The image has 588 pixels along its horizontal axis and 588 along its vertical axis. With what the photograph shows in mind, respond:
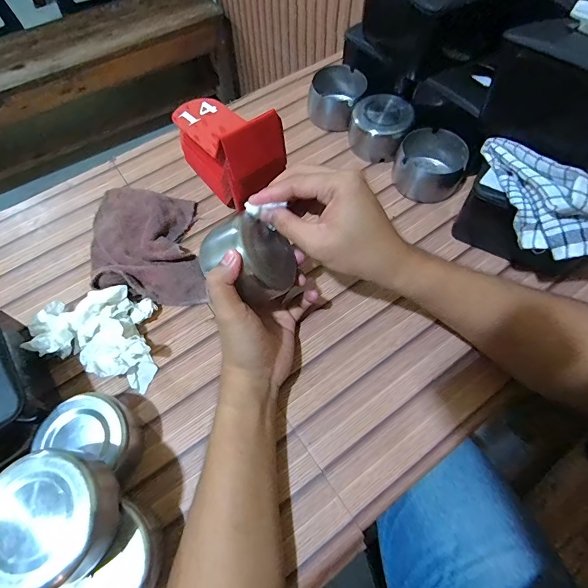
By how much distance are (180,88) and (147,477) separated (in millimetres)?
1586

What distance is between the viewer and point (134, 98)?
1.496 metres

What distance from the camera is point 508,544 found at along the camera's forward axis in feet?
1.531

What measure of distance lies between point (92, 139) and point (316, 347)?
1617mm

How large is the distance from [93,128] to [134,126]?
16.9 cm

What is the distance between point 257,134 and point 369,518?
0.362 m

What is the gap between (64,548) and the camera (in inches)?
9.23

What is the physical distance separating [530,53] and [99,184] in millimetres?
503

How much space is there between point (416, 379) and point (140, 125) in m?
1.647

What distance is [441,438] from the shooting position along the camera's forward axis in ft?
1.170

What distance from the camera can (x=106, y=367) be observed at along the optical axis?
36.0cm

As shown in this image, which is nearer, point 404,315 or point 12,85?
point 404,315

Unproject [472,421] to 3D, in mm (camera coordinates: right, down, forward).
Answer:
(167, 120, 367)

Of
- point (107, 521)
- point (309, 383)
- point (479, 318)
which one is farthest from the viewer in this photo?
point (309, 383)

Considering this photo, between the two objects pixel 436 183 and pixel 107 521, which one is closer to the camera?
pixel 107 521

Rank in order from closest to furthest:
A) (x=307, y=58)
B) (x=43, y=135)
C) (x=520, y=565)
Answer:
(x=520, y=565)
(x=307, y=58)
(x=43, y=135)

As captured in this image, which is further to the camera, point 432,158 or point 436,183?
point 432,158

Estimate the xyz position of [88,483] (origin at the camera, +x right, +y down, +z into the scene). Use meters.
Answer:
(-0.139, 0.127, 0.249)

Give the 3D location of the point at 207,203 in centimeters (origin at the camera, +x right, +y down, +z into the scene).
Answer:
(-11.6, -11.9, 47.8)

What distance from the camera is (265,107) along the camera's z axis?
588mm

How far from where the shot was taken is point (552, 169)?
0.331 m

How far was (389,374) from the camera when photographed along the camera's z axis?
382 millimetres

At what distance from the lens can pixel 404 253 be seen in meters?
0.315
